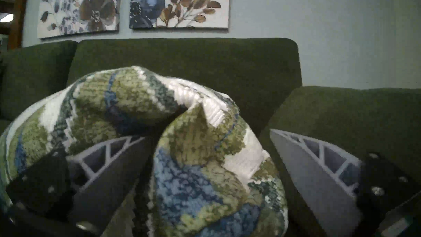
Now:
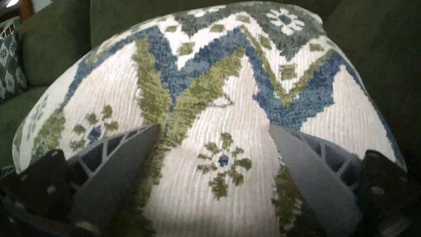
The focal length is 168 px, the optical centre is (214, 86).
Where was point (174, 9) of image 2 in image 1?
hidden
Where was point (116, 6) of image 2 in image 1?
[96, 68]
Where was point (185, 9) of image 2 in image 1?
hidden
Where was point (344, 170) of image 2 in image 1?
on the gripper
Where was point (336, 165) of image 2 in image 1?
on the gripper
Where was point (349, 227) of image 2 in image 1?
on the gripper
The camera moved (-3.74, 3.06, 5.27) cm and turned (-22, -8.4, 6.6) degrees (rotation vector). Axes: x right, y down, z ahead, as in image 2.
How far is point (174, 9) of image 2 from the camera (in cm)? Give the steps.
In image 1: hidden, so can't triangulate
Estimated depth ≈ 53.8 cm
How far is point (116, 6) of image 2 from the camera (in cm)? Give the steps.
In image 1: (96, 68)
Lens distortion: too large to triangulate
Estimated depth ≈ 58.8 cm
